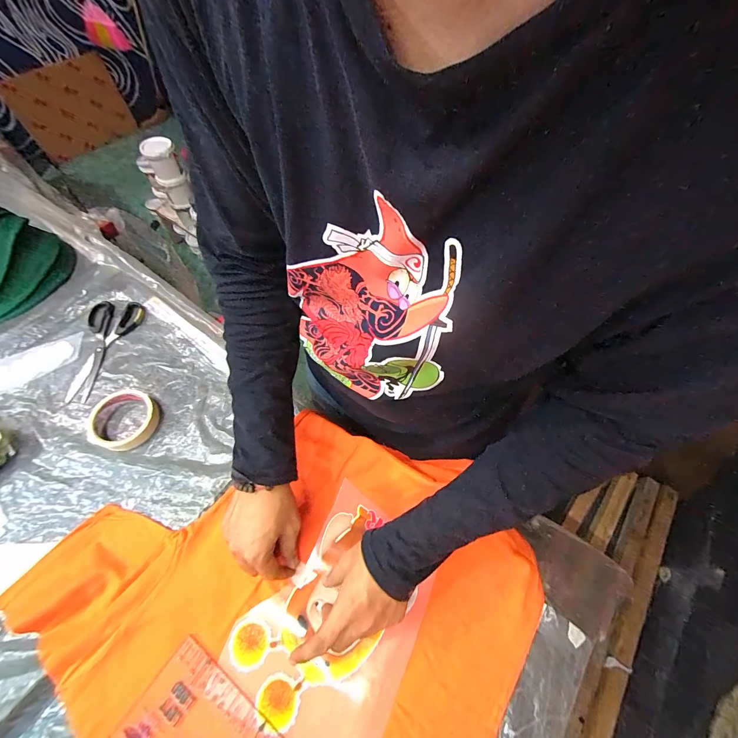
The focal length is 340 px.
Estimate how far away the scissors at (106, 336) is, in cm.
59.8
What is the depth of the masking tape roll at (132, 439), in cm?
52.1
